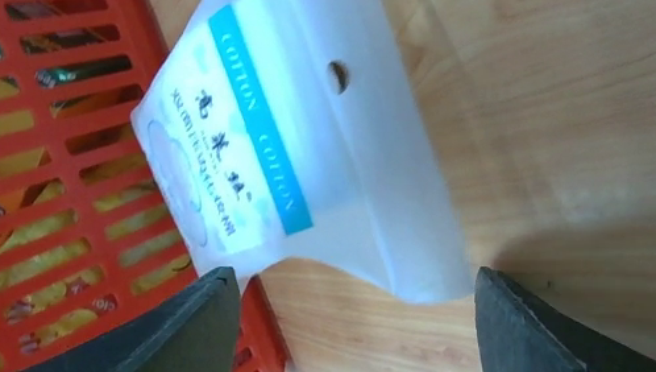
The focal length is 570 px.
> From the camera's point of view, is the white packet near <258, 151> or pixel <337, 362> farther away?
Pixel <337, 362>, it's more distant.
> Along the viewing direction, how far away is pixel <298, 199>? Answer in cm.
Pixel <298, 199> sits about 15.2 cm away.
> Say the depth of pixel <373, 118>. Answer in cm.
It's about 13.3 cm away.
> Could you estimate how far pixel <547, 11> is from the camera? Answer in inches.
4.2 in, roughly.
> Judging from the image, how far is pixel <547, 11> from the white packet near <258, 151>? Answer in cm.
~8.0 cm
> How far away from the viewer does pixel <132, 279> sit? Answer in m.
0.262 m or so.
